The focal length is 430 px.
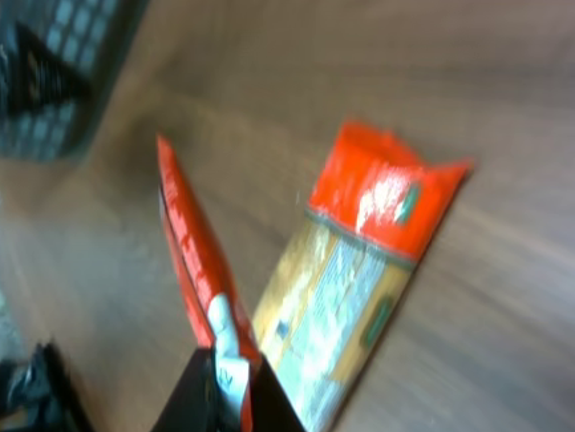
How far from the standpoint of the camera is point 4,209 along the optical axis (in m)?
0.752

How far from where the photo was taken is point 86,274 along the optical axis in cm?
51.4

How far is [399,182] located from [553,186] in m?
0.075

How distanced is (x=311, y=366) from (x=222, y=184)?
19.0 centimetres

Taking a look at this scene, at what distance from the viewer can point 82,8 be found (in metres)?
0.480

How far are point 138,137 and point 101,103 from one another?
0.114m

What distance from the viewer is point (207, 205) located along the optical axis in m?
0.397

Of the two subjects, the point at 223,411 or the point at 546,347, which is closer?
the point at 223,411

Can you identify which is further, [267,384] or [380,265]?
[380,265]

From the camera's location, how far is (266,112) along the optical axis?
0.374 m

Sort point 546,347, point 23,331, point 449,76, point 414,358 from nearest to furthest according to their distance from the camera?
1. point 546,347
2. point 414,358
3. point 449,76
4. point 23,331

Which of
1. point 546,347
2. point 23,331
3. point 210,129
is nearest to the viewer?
point 546,347

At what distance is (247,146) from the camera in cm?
38.0

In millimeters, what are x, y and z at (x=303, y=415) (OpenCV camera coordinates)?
(9, 121, 264)

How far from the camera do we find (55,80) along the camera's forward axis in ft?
0.993

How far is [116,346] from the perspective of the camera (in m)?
0.446

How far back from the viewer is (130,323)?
437 mm

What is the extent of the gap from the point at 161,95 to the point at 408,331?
0.371 metres

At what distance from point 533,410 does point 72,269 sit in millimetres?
511

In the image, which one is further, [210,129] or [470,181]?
[210,129]

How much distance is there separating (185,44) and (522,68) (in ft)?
1.138

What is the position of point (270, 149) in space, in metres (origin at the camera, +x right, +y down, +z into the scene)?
(-0.015, -0.056, 0.363)

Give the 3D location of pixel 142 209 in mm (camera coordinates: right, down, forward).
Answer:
(-161, -7, 462)
